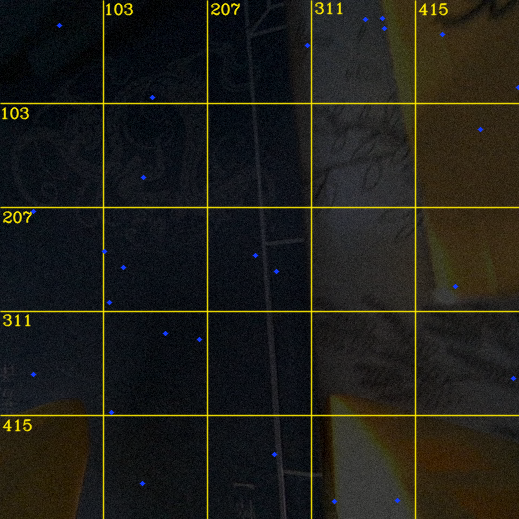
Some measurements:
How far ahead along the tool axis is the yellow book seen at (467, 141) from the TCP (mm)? 8 mm
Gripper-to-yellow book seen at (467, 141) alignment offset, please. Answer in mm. right: 47 mm, up: 59 mm
